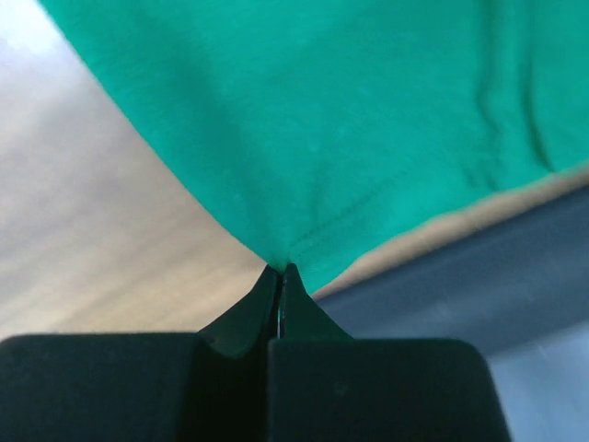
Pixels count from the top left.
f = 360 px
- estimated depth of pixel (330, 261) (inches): 7
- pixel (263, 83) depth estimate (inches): 5
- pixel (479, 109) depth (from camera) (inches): 5
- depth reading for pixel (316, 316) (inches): 4
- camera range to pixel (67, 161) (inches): 5
